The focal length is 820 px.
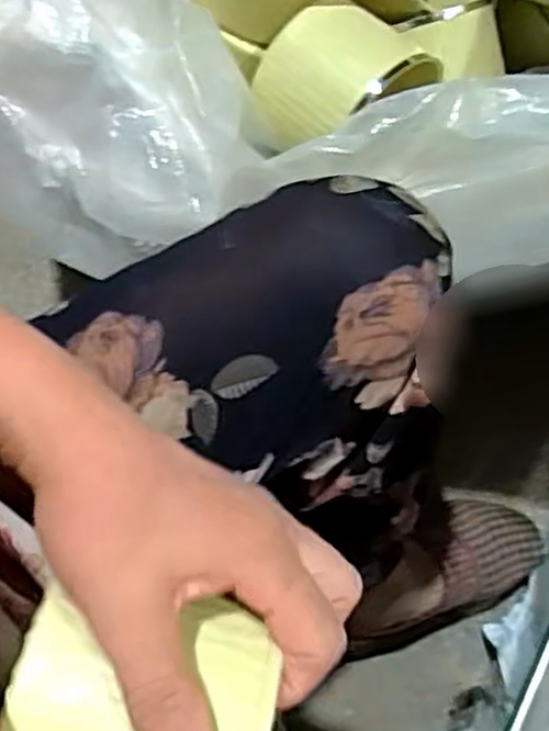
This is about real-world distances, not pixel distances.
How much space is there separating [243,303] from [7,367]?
121 mm

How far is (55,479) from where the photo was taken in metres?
0.267

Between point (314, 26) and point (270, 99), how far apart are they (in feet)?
0.177

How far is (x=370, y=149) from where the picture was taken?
0.435 metres

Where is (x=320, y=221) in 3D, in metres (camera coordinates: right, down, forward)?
(0.020, -0.065, 0.366)

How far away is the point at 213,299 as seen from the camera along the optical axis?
1.213 feet

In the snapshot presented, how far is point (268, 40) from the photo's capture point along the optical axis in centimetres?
53.9

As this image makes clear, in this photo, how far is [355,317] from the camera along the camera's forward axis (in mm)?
363

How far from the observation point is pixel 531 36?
0.612 meters

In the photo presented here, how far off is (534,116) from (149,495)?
29.3cm

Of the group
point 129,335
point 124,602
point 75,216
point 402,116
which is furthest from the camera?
point 75,216

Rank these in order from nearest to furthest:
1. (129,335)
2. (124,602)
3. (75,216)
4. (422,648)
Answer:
(124,602), (129,335), (75,216), (422,648)

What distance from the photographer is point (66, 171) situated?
48.2 centimetres

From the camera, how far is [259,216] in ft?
1.249

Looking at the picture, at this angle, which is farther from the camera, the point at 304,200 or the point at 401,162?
the point at 401,162

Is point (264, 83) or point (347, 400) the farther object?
point (264, 83)

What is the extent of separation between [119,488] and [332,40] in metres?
0.354

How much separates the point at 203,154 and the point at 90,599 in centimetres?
28.1

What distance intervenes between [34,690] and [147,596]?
5.0 cm

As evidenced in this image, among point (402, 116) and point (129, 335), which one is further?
point (402, 116)

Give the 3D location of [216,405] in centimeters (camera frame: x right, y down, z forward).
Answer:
(-2.6, 1.8, 37.9)

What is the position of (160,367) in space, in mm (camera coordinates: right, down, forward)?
(-52, 0, 373)

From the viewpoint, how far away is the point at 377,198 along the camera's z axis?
14.60 inches
